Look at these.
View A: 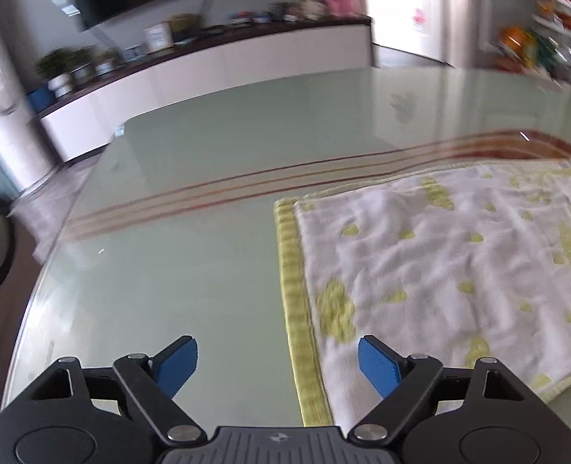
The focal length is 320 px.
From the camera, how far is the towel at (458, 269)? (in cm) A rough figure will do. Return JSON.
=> {"answer_cm": 23}
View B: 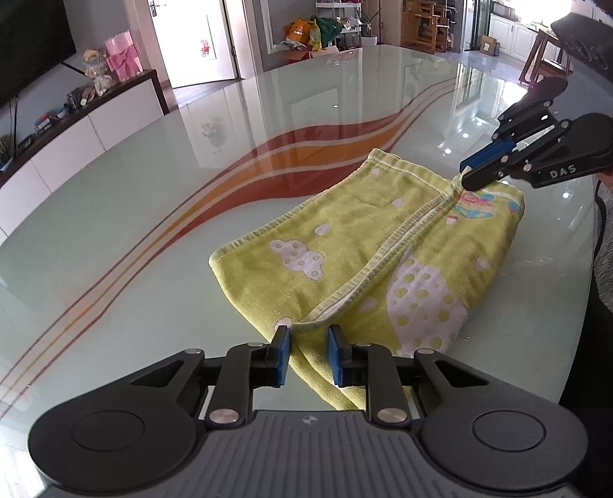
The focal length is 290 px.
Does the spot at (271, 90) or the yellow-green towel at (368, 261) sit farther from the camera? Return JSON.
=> {"answer": "spot at (271, 90)"}
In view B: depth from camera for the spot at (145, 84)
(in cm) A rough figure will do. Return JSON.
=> {"answer_cm": 108}
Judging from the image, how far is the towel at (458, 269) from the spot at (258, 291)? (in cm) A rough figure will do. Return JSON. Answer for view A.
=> {"answer_cm": 16}
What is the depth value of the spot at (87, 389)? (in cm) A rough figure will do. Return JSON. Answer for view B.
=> {"answer_cm": 16}
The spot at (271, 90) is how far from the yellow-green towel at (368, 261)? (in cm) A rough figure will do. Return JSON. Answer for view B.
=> {"answer_cm": 43}
